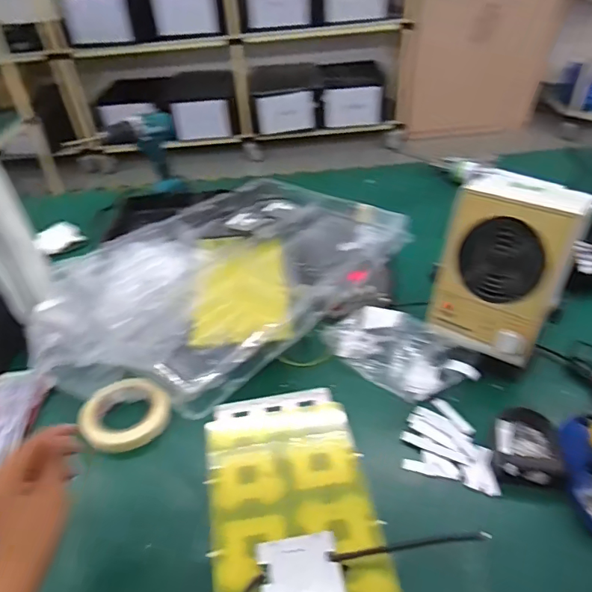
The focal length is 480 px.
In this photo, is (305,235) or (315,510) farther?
(305,235)

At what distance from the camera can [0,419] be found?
64.9 cm

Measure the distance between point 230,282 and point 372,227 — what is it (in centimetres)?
25.4

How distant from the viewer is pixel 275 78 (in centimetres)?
274.4

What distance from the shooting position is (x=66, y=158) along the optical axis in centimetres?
261.4

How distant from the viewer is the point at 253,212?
2.974 feet

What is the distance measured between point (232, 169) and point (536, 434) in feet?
7.697

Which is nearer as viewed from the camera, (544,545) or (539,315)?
(544,545)

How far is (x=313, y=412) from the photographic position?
0.482 metres

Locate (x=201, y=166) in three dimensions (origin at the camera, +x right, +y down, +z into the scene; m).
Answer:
(-0.524, -0.696, 2.743)

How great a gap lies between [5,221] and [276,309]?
0.395 metres

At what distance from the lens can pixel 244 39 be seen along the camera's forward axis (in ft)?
8.578

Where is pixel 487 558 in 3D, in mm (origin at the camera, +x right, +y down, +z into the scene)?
(206, 283, 483)

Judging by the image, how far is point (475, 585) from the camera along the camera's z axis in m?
0.466

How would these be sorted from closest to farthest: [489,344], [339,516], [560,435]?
1. [339,516]
2. [560,435]
3. [489,344]

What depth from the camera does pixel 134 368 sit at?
63.9 cm

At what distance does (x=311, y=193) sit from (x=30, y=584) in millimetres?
724

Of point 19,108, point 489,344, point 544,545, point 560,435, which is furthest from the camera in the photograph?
point 19,108

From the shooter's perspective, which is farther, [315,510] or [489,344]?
[489,344]

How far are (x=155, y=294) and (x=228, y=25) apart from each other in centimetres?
227.5

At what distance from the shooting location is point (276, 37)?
2645 millimetres

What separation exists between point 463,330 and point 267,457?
1.165 ft

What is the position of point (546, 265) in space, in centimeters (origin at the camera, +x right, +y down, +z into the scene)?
(29.5, -3.2, 57.6)
